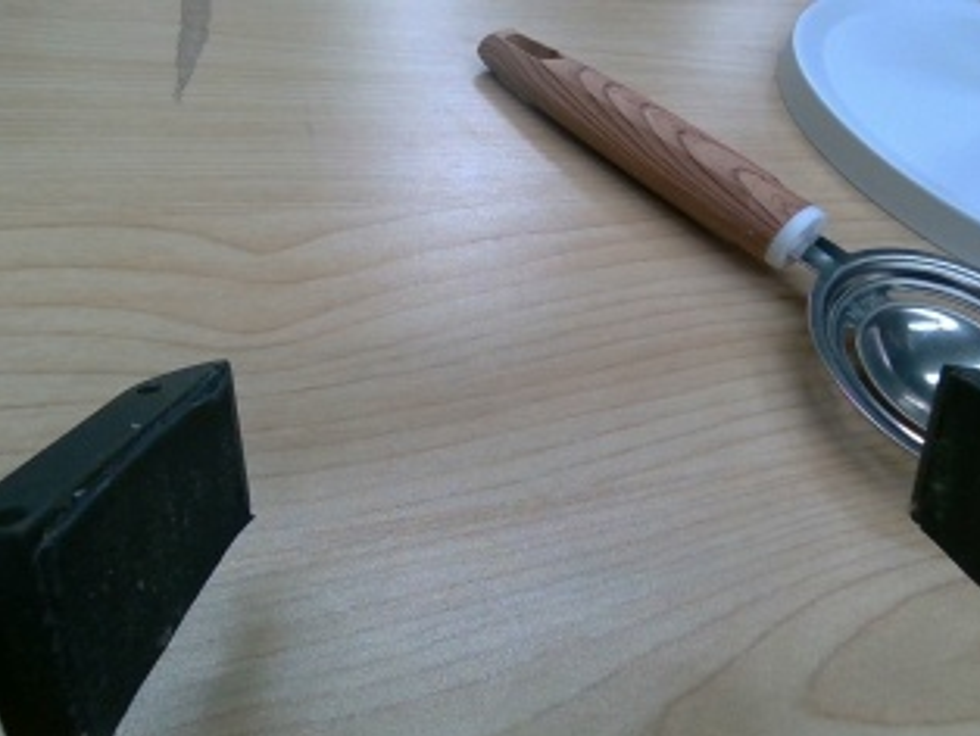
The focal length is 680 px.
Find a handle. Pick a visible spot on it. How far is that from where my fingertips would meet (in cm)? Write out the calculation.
Where the fingertips would meet: pixel (569, 386), depth ~ 11.2 cm
Handle: pixel (672, 157), depth ~ 18.1 cm
Ahead = object depth - fingertip depth = 18.1 - 11.2 = 6.9 cm
Right of the fingertips ~ 3.4 cm
Down from the fingertips ~ -6.0 cm
Distance = sqrt(ahead**2 + right**2 + down**2) = sqrt(6.9**2 + 3.4**2 + (-6.0)**2) = 9.8 cm
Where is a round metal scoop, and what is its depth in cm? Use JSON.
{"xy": [909, 313], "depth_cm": 16.1}
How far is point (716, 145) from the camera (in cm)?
18.1
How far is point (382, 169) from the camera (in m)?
0.182
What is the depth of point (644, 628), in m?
0.115
